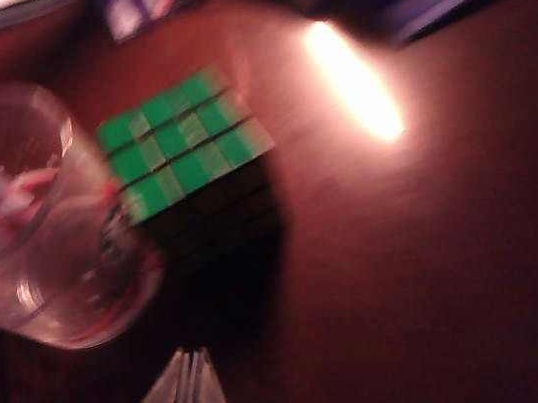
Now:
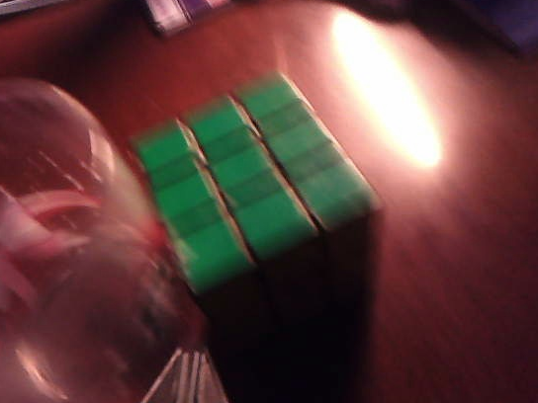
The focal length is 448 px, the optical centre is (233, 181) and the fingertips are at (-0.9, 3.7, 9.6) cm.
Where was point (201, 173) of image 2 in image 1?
[147, 150]
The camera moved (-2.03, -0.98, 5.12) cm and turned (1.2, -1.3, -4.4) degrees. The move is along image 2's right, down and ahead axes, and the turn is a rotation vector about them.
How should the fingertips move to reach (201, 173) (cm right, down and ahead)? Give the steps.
In image 1: (147, 150)
Lens distortion: small
Corrected for the turn = (147, 150) rotated by (-1.2, 1.3, 4.4) degrees = (160, 153)
Disparity in x = 160 − 201 = -41 px
Pixels from centre = 160 − 233 = -73 px
Depth = (focal length × move right − pixels from centre × move ahead) / disparity = (448 × (-2.03) − (-73) × 5.12) / (-41) = (-909.44 − (-373.76)) / (-41) = -535.68 / (-41) = 13.1 cm
Right of the camera = (x − centre x) × depth / focal length = (201 − 233) × 13.1 / 448 = -0.9 cm
Down from the camera = (y − centre y) × depth / focal length = (173 − 181) × 13.1 / 448 = -0.2 cm
Offset = (right, down, depth) − fingertips = (-0.9, -0.2, 13.1) − (-0.9, 3.7, 9.6) = (0.0, -3.9, 3.5) cm
Between the fingers? no
